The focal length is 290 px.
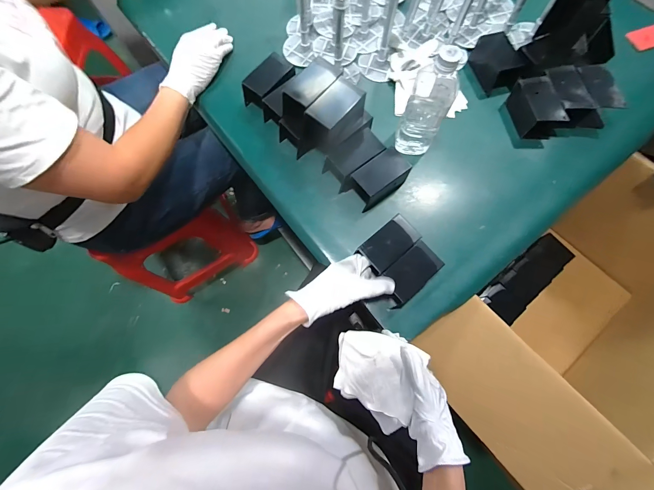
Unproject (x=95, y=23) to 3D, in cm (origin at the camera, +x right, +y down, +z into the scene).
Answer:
(-127.2, -121.7, 161.2)

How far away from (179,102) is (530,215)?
693 millimetres

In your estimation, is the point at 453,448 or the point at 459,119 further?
the point at 459,119

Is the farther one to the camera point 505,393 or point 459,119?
point 459,119

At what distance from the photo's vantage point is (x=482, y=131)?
1.952ft

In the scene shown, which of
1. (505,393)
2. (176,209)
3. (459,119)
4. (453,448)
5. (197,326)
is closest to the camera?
(453,448)

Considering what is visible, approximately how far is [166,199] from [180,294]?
553 mm

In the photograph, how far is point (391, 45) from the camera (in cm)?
63.2

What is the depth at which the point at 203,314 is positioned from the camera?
121.3 centimetres

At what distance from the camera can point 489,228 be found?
1.759ft

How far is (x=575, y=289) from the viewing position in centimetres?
85.4

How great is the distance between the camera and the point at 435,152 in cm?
57.8

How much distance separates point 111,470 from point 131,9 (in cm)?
93.9

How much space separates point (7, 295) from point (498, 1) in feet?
6.489

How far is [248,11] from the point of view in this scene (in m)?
0.827

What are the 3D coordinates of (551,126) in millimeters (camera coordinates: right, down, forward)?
(445, -236, 582)

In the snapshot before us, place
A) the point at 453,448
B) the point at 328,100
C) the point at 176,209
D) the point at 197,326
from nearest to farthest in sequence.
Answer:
the point at 453,448
the point at 328,100
the point at 176,209
the point at 197,326

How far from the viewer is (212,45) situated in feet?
1.968

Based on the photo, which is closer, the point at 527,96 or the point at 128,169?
the point at 128,169

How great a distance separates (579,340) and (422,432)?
28.78 inches

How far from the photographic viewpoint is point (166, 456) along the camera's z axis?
8.82 inches

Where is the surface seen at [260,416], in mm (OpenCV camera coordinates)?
(-109, 280, 481)

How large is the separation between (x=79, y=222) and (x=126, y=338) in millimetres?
820
